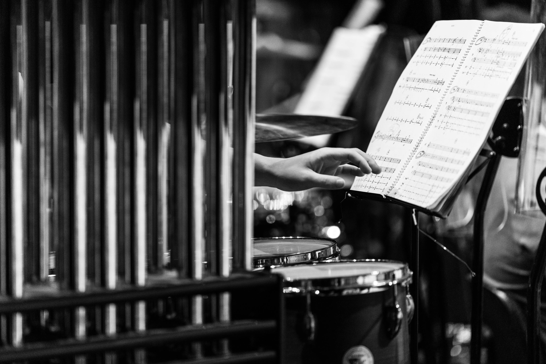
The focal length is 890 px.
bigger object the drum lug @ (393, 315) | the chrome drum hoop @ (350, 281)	chrome drum hoop
